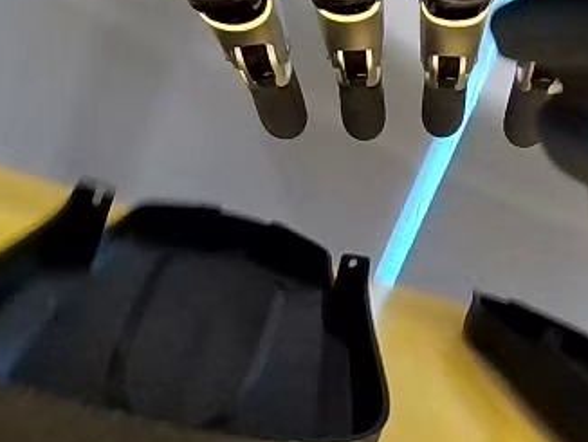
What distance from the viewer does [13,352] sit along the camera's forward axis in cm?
22.7

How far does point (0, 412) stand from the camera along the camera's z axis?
155mm

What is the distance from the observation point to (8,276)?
0.848ft

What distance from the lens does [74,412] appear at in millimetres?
151

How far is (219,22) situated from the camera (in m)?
0.146

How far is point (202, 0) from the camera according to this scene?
0.437 ft
